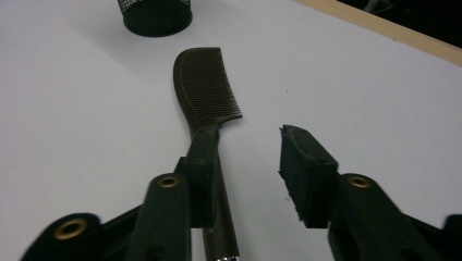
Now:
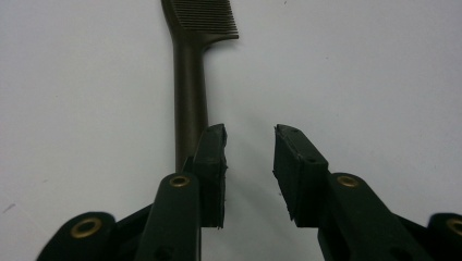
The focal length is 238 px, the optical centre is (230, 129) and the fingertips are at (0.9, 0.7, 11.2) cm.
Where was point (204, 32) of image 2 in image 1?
[214, 115]
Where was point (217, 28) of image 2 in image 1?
[223, 111]
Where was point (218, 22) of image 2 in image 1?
[223, 106]
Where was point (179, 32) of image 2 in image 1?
[193, 118]
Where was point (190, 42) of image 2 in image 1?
[204, 124]
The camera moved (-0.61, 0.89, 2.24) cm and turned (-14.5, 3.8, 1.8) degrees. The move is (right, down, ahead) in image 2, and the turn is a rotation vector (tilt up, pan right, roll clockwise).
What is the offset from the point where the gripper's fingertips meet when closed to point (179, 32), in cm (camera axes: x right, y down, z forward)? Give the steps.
Match in image 1: (193, 118)
Lens distortion: small
Without the rotation = (193, 118) rotated by (14.5, -3.8, -1.8) degrees = (173, 57)
Shift in y = 57 - 32 = 25 px
Pixels from centre = 57 - 129 = -72 px
Depth = (focal length * move down - pixels from centre * move ahead) / shift = (238 * 0.89 - (-72) * 2.24) / 25 = (211.82 - (-161.28)) / 25 = 373.1 / 25 = 14.9 cm
Right of the camera = (x - centre x) * depth / focal length = (179 - 230) * 14.9 / 238 = -3.2 cm
Down from the camera = (y - centre y) * depth / focal length = (32 - 129) * 14.9 / 238 = -6.1 cm
From the fingertips = (right, down, depth) - fingertips = (-3.2, -6.1, 14.9) - (0.9, 0.7, 11.2) = (-4.1, -6.8, 3.7) cm
Between the fingers? no
